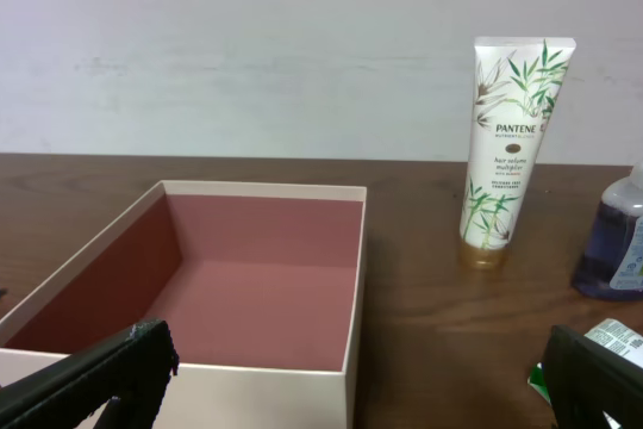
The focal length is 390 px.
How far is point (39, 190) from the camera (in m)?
0.53
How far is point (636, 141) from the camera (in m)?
0.58
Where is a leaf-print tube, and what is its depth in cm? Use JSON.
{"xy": [520, 63], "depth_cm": 29.8}
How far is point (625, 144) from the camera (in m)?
0.58
